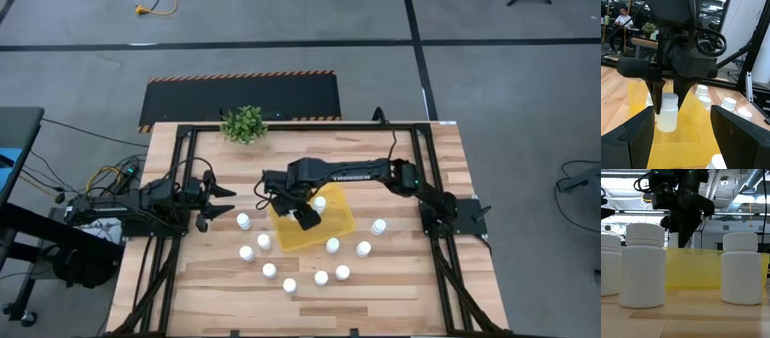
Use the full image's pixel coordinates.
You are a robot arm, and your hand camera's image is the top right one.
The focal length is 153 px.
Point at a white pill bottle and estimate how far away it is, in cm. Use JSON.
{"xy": [668, 112], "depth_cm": 27.9}
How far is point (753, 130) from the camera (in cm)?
6.7
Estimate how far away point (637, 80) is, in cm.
64.3
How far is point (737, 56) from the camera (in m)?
0.721
